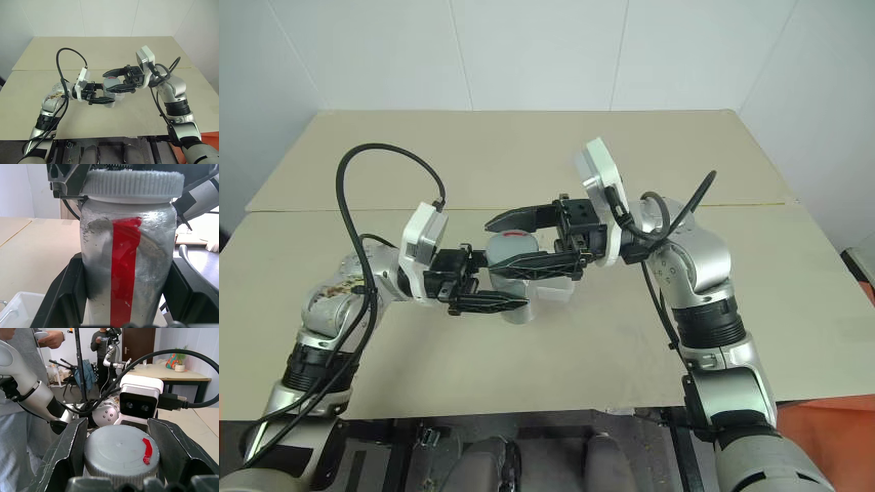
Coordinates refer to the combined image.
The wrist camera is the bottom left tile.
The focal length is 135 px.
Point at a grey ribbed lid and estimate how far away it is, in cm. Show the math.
Pixel: (119, 454)
Edge pixels: (83, 455), (159, 457)
Size in pixels = √((159 - 83)² + (457 - 455)²) = 76 px
Real size ≈ 4.2 cm
Depth = focal length · real size / size in pixels = 135 · 4.2 / 76 = 7.5 cm
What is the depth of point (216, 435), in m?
0.46
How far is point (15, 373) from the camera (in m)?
0.24
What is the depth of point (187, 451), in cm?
6.0
